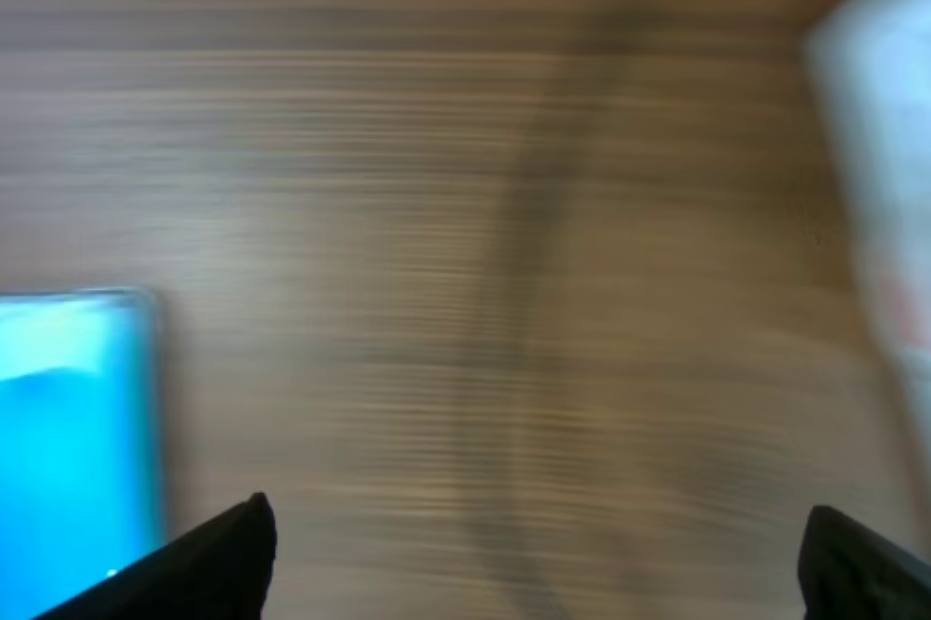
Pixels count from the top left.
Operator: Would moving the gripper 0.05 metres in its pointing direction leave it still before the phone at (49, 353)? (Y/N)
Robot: Y
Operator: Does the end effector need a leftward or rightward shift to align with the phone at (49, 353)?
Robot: left
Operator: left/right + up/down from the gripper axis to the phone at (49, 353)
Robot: 0.164 metres left and 0.025 metres down
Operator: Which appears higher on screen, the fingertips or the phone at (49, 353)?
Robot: the phone at (49, 353)
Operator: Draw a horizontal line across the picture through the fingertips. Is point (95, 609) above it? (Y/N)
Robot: N
